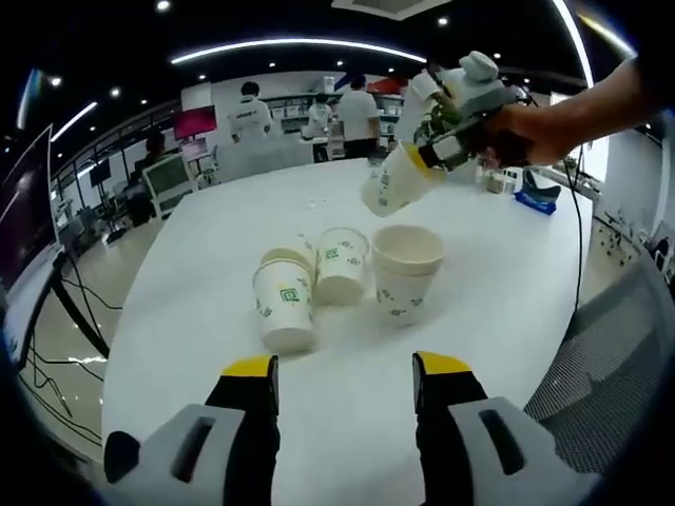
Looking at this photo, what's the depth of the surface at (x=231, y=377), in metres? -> Its depth is about 0.077m.
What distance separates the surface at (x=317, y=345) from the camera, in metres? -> Approximately 0.231m.
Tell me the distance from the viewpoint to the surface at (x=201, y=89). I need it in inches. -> 108.1in.
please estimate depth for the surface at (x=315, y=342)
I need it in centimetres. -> The surface at (x=315, y=342) sits about 23.5cm away.
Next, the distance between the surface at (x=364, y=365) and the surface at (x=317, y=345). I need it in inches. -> The distance is about 2.2in.
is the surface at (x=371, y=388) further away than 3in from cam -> Yes
